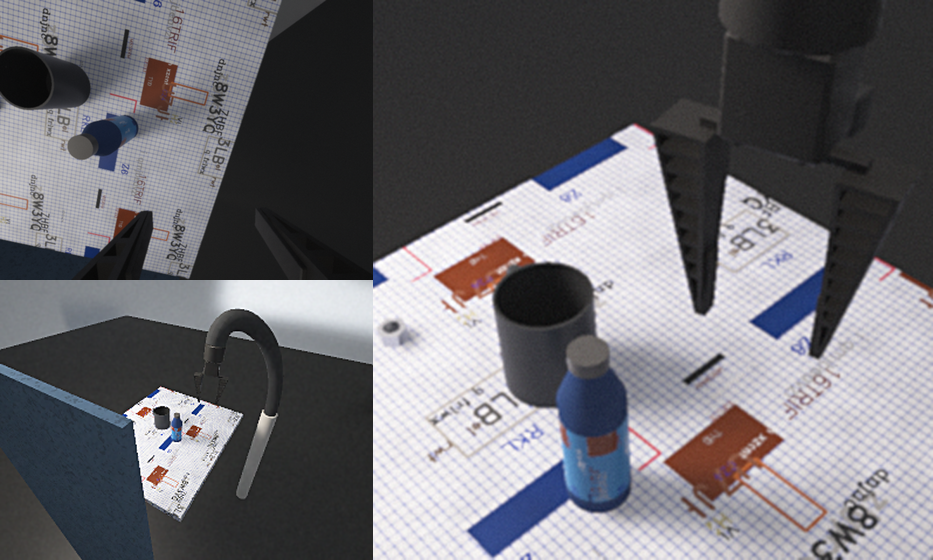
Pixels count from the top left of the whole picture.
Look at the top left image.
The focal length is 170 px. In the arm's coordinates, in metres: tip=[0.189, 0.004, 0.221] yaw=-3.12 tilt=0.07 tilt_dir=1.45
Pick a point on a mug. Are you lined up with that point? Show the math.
Mug: pixel (35, 81)
Spot straight below the gripper: (192, 135)
Gap right in the picture ≈ -0.278 m
Gap up in the picture ≈ 0.110 m
Picture right, in the arm's axes = (cos(yaw), sin(yaw)) = (cos(-3.12), sin(-3.12)) = (-1.000, -0.022)
Picture up, in the arm's axes = (-sin(yaw), cos(yaw)) = (0.022, -1.000)
Move = gap right × picture right + gap up × picture up = -0.278 × (-1.000, -0.022) + 0.110 × (0.022, -1.000) = (0.280, -0.104) m
Goal = tip + move = (0.189, 0.004) + (0.280, -0.104) = (0.469, -0.100) m
Length of the move = √(0.280² + (-0.104)²) = 0.299 m
Lined up (within 0.02 m)? 0.299 ≥ 0.02, so no
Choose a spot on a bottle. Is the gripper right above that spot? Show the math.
Bottle: pixel (103, 137)
Spot straight below the gripper: (192, 135)
Gap right in the picture ≈ -0.119 m
Gap up in the picture ≈ 0.028 m
Picture right, in the arm's axes = (cos(yaw), sin(yaw)) = (cos(-3.12), sin(-3.12)) = (-1.000, -0.022)
Picture up, in the arm's axes = (-sin(yaw), cos(yaw)) = (0.022, -1.000)
Move = gap right × picture right + gap up × picture up = -0.119 × (-1.000, -0.022) + 0.028 × (0.022, -1.000) = (0.120, -0.025) m
Goal = tip + move = (0.189, 0.004) + (0.120, -0.025) = (0.309, -0.021) m
Length of the move = √(0.120² + (-0.025)²) = 0.123 m
Lined up (within 0.02 m)? 0.123 ≥ 0.02, so no
